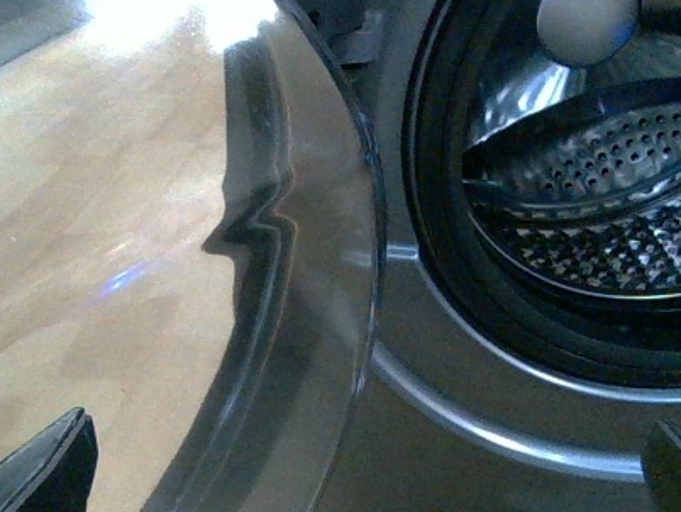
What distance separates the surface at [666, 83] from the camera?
85.0cm.
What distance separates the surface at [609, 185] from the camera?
84.7cm.
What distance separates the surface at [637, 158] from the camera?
86.0cm.
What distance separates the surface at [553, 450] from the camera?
54.2cm.
